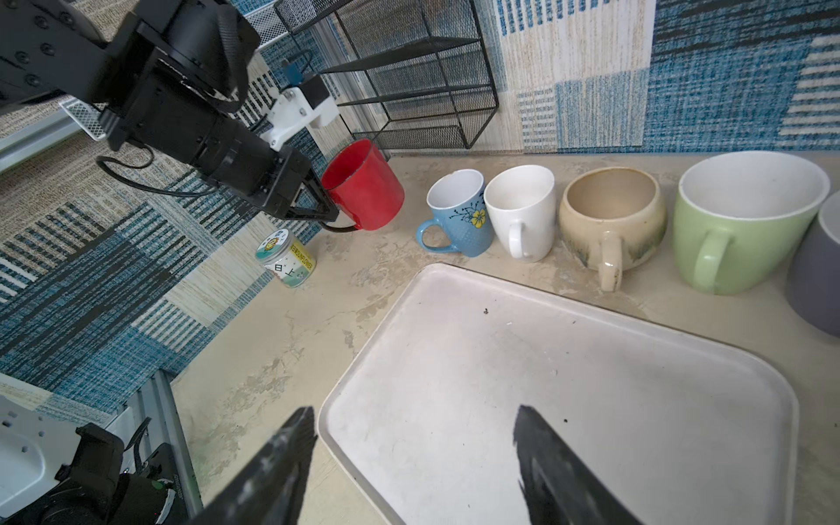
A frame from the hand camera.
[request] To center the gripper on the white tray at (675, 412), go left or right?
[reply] Pretty sure it's right.
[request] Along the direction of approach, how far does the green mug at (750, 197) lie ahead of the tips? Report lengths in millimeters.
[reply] 203 millimeters or so.
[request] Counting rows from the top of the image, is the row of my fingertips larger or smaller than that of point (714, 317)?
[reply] The row number is larger for the fingertips.
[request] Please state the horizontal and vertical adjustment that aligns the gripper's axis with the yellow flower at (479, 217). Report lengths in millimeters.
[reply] Go 85 millimeters to the right and 43 millimeters down.
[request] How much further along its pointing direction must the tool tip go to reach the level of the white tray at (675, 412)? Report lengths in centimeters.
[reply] About 10.6 centimeters.
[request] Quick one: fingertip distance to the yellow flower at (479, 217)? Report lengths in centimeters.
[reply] Roughly 33.6 centimeters.
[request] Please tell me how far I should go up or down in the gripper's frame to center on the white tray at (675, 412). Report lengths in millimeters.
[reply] For the arm to point straight at the white tray at (675, 412), its up/down shift in the end effector's frame is 128 millimeters down.
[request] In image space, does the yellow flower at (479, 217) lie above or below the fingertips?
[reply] The yellow flower at (479, 217) appears above the fingertips in the shot.
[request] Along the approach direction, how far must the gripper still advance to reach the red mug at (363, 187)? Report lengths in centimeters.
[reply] 29.4 centimeters or so.
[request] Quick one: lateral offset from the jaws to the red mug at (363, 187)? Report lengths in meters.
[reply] 0.066 meters to the left, roughly.
